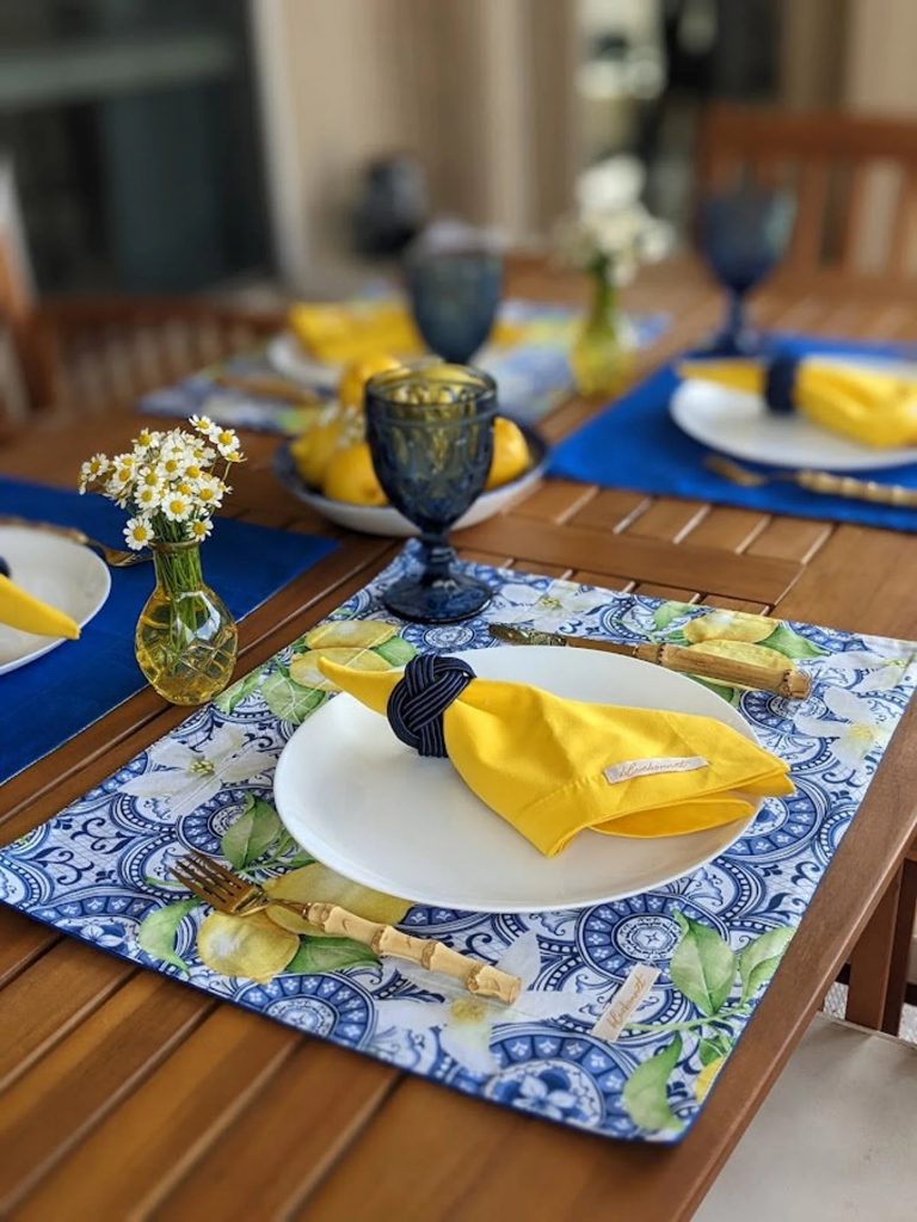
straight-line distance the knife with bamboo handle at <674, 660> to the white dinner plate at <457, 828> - 215 millimetres
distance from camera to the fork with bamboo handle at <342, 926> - 1103 millimetres
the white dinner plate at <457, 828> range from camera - 1171 millimetres
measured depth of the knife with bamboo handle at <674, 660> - 1310 millimetres
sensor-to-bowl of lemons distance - 1538 millimetres
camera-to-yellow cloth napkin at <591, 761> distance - 1172 millimetres
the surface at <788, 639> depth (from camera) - 1353 millimetres
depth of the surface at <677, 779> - 1154 millimetres
